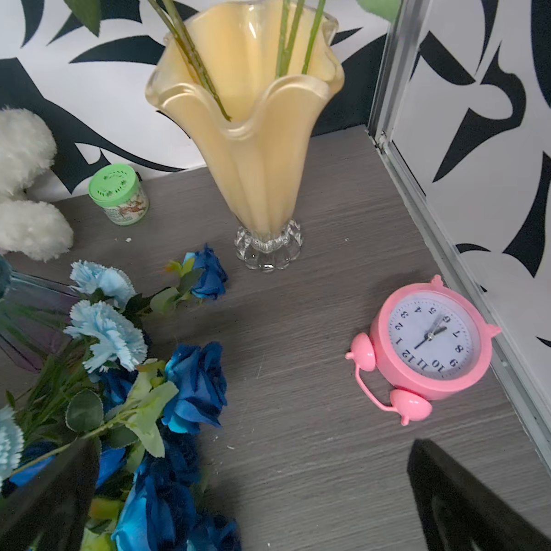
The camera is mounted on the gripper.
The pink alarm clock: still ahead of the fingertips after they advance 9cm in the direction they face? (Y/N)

Y

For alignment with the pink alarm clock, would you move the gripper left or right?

right

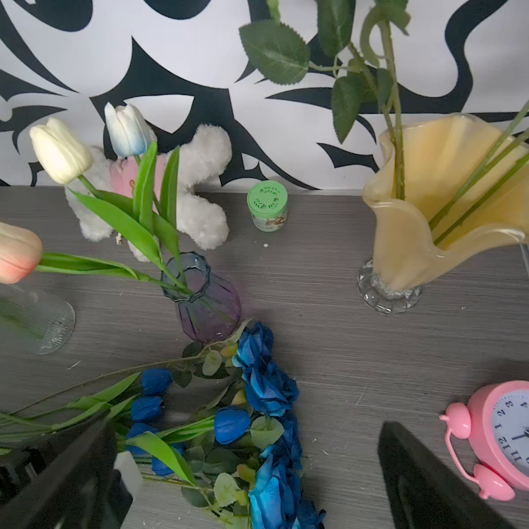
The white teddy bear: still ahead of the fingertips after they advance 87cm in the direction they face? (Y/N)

N

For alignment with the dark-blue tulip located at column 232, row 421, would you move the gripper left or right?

left

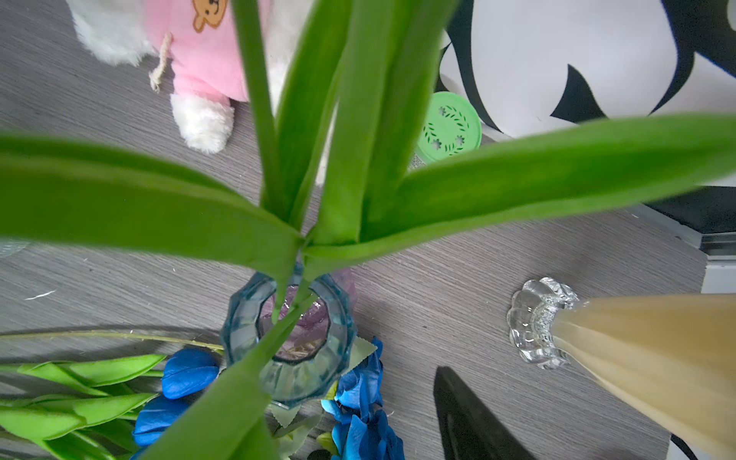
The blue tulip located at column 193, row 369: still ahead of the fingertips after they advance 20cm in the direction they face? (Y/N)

N

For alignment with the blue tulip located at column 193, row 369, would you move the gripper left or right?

left

